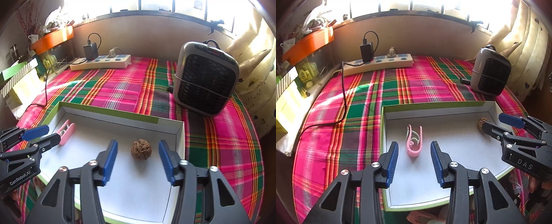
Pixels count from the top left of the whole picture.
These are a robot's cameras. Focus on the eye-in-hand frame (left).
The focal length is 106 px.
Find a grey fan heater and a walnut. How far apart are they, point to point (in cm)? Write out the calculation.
Grey fan heater: pixel (206, 79), depth ≈ 13.9 cm
Walnut: pixel (141, 149), depth ≈ 13.0 cm
Difference across the image ≈ 14.8 cm
Depth difference = 13.9 - 13.0 = 0.9 cm
Distance = sqrt(difference across the image^2 + depth difference^2) = sqrt(14.8^2 + 0.9^2) = 14.8 cm
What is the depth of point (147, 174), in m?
0.129
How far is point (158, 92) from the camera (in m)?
0.237
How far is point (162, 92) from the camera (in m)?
0.237
